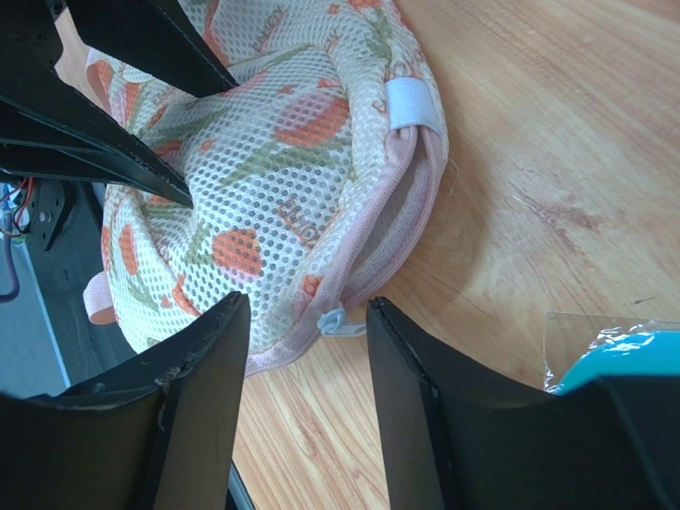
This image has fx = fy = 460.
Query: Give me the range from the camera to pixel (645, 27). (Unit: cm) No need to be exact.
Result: 14 centimetres
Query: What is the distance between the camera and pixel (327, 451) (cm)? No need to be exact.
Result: 21 centimetres
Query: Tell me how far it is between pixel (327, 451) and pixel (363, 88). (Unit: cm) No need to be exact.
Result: 15 centimetres
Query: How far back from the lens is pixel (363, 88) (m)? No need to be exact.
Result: 0.16 metres
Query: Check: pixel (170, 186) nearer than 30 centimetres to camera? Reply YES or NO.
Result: YES
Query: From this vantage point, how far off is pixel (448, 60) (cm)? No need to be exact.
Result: 17 centimetres
